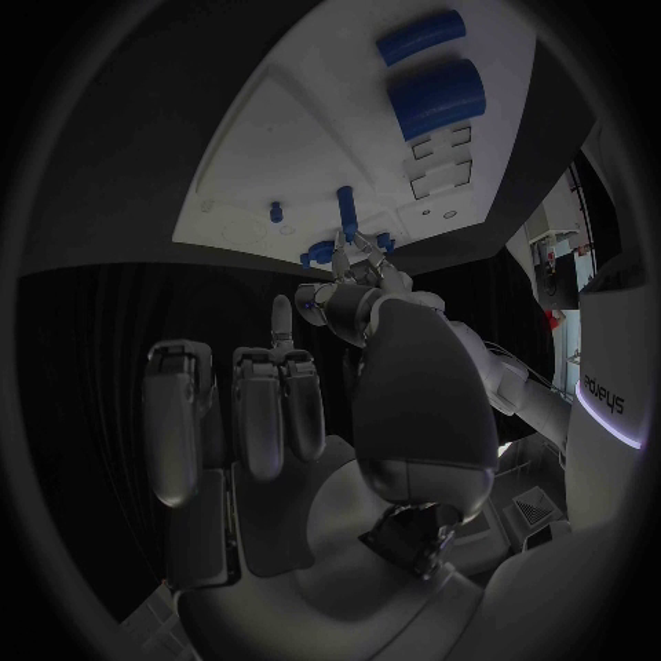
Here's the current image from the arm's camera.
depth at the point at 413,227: 30 cm
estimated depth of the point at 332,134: 11 cm
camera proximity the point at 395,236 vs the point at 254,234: the point at 254,234
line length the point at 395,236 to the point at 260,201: 26 cm
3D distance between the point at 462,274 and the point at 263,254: 131 cm
